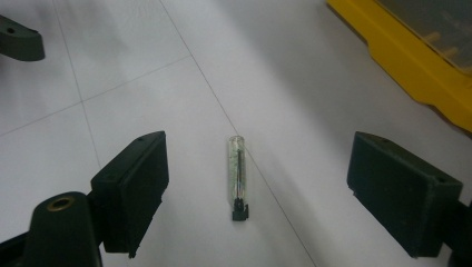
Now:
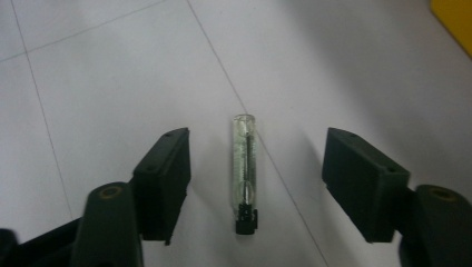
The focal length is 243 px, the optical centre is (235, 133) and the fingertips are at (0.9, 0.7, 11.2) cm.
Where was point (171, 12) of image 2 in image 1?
[183, 68]
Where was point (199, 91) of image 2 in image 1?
[203, 122]
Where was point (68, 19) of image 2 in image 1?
[111, 77]
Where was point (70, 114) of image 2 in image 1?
[112, 142]
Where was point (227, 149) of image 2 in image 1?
[225, 162]
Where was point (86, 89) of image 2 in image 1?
[123, 125]
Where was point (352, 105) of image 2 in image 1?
[318, 127]
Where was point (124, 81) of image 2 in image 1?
[150, 118]
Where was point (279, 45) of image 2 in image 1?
[261, 86]
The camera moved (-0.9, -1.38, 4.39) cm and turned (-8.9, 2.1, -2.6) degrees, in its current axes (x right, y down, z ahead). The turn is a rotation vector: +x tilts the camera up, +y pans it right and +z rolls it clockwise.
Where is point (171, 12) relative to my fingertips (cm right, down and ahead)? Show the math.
In image 1: (183, 68)
Lens distortion: small, but there's too little parallax to triangulate reliably
Depth ~ 13.8 cm
Right of the camera = (x - centre x) * depth / focal length = (171 - 235) * 13.8 / 243 = -3.6 cm
Down from the camera = (y - centre y) * depth / focal length = (12 - 133) * 13.8 / 243 = -6.9 cm
From the fingertips = (right, down, depth) - fingertips = (-3.6, -6.9, 13.8) - (0.9, 0.7, 11.2) = (-4.5, -7.6, 2.6) cm
Between the fingers? no
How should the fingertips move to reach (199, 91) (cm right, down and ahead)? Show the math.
In image 1: (203, 122)
Lens distortion: small
Corrected for the turn = (203, 122) rotated by (8.9, -2.1, 2.6) degrees = (195, 82)
Parallax in y = 82 - 91 = -9 px, too small to triangulate
Depth ~ 12.5 cm
Right of the camera = (x - centre x) * depth / focal length = (199 - 235) * 12.5 / 243 = -1.9 cm
Down from the camera = (y - centre y) * depth / focal length = (91 - 133) * 12.5 / 243 = -2.2 cm
From the fingertips = (right, down, depth) - fingertips = (-1.9, -2.2, 12.5) - (0.9, 0.7, 11.2) = (-2.8, -2.9, 1.3) cm
Between the fingers? no
